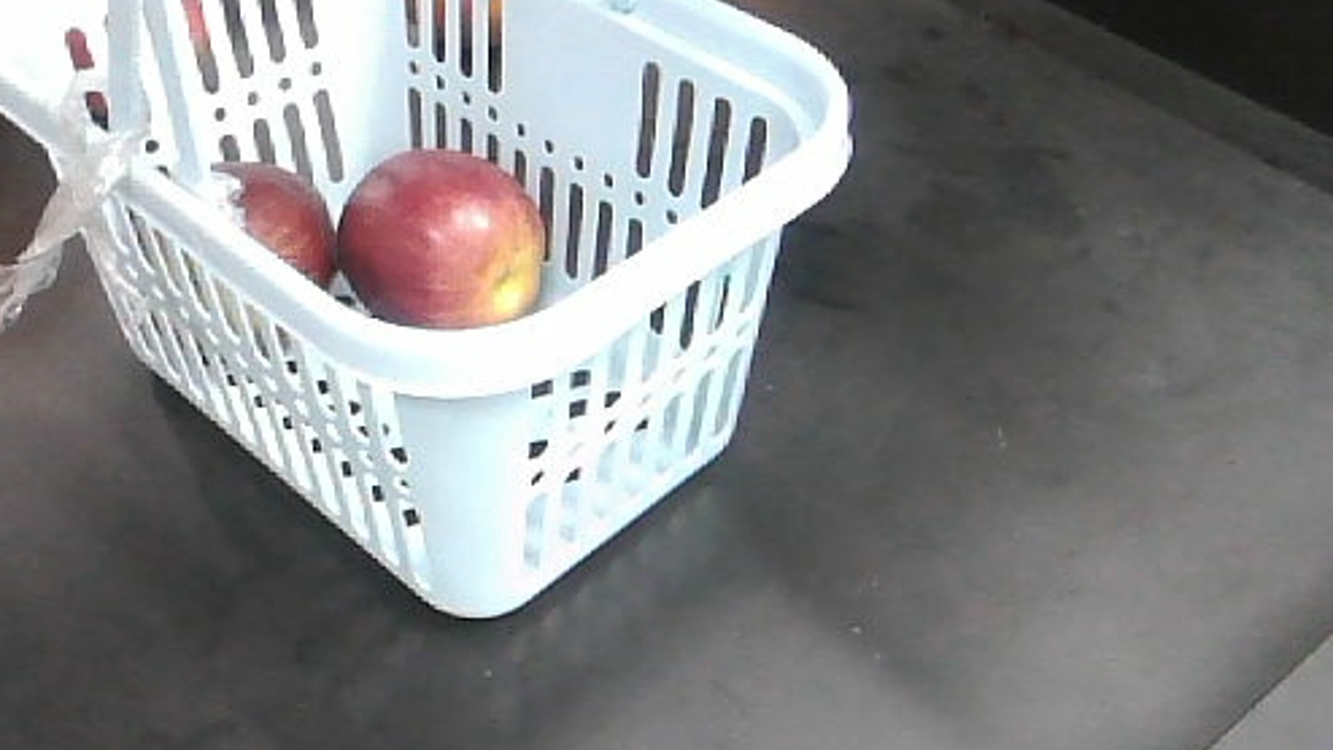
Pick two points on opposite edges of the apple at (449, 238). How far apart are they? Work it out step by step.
Actual size ~ 8.0 cm
Opposite edges: (338, 238), (543, 238)
Apparent size = 543 - 338 = 205 px
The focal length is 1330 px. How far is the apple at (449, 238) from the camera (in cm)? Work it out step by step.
Distance from the camera = focal length * actual size / apparent size = 1330 * 8.0 / 205 = 51.9 cm
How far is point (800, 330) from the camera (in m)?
0.57
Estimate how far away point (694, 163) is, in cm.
46.8
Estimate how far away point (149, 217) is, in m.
0.40
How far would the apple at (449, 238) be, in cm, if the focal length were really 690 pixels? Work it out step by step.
Distance from the camera = focal length * actual size / apparent size = 690 * 8.0 / 205 = 26.9 cm
